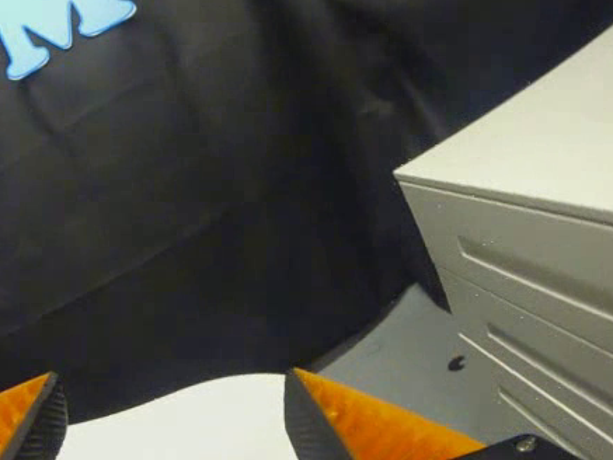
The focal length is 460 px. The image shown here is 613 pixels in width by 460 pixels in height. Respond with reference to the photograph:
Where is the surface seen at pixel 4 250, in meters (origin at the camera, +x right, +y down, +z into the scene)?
(-0.675, 0.069, 0.882)

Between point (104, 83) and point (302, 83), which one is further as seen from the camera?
point (302, 83)

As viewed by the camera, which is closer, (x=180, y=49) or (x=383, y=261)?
(x=180, y=49)

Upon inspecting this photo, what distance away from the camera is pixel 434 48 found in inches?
36.72

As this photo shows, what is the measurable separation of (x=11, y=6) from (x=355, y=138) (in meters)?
0.951

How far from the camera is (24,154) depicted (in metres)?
0.879

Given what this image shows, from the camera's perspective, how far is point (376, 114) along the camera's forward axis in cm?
112.0

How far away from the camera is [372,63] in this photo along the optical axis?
1.067 metres

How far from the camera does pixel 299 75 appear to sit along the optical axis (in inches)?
44.16

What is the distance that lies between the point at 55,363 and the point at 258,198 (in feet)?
2.293

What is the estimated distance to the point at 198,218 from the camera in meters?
1.077

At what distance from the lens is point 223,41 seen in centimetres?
102.5

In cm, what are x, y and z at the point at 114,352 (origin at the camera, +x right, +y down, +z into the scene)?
(-45.3, 36.1, 102.9)

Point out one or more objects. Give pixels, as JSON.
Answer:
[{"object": "white drawer cabinet", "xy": [603, 281]}]

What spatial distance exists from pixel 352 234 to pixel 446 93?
0.502 m

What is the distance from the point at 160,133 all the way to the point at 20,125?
1.102 ft

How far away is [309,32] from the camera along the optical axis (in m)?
1.046

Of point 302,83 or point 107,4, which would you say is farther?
point 302,83
